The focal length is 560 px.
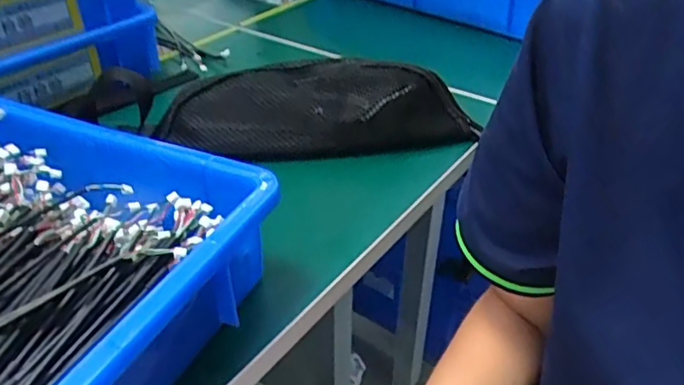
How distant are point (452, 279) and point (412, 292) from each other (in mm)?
351

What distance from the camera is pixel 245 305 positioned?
35.6 centimetres

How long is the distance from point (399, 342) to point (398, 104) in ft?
2.02

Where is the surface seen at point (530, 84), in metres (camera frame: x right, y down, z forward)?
(0.101, -0.058, 0.299)

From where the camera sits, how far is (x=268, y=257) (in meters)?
0.39

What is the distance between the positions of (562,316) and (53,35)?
0.53 metres

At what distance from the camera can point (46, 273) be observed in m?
0.30

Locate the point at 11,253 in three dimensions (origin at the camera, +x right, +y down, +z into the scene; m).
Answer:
(-0.188, 0.035, 0.317)

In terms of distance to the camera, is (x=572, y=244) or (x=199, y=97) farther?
(x=199, y=97)

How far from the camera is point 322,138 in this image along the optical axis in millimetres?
490

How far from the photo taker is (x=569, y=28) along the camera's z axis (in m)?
0.27

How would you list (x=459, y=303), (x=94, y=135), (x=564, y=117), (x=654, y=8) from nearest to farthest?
1. (x=654, y=8)
2. (x=564, y=117)
3. (x=94, y=135)
4. (x=459, y=303)

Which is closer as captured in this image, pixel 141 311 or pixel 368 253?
pixel 141 311

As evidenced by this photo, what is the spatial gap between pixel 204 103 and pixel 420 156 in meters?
0.19

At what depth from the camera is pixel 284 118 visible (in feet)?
1.58

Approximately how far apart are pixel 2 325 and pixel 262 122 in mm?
267

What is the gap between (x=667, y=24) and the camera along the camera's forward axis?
240 mm

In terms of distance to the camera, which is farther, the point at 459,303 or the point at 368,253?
the point at 459,303

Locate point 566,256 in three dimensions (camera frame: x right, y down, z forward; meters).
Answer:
(0.116, 0.033, 0.288)

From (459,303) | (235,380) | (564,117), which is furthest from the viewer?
(459,303)

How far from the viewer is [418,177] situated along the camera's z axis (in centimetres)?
46.0

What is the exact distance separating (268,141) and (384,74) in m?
0.12

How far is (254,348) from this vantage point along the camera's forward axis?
1.068 feet
